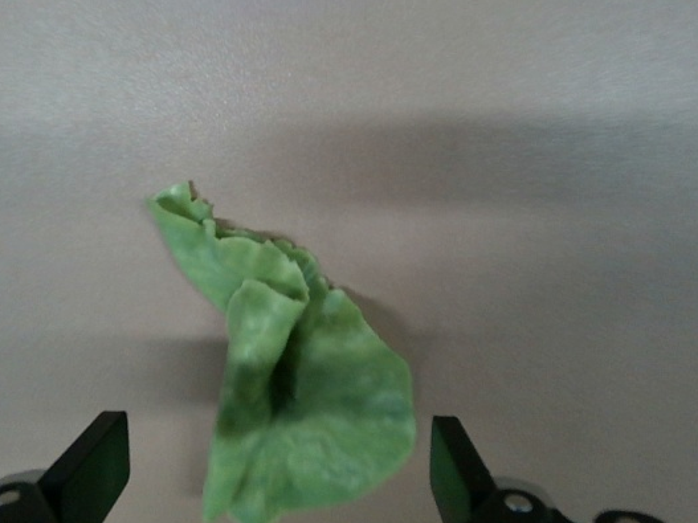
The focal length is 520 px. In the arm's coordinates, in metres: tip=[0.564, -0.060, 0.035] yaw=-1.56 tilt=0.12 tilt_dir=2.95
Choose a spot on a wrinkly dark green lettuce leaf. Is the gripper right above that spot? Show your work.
Wrinkly dark green lettuce leaf: pixel (290, 380)
Where the gripper would land: (286, 397)
Error right in the picture ≈ 0.001 m
Error up in the picture ≈ 0.007 m
Picture right, in the arm's axes = (cos(yaw), sin(yaw)) = (cos(-1.56), sin(-1.56)) = (0.011, -1.000)
Picture up, in the arm's axes = (-sin(yaw), cos(yaw)) = (1.000, 0.011)
Move = error right · picture right + error up · picture up = 0.001 · (0.011, -1.000) + 0.007 · (1.000, 0.011) = (0.007, -0.001) m
New position = tip + move = (0.564, -0.060) + (0.007, -0.001) = (0.571, -0.061) m
Length of the move = √(0.007² + (-0.001)²) = 0.007 m
Lined up (within 0.02 m)? 0.007 < 0.02, so yes
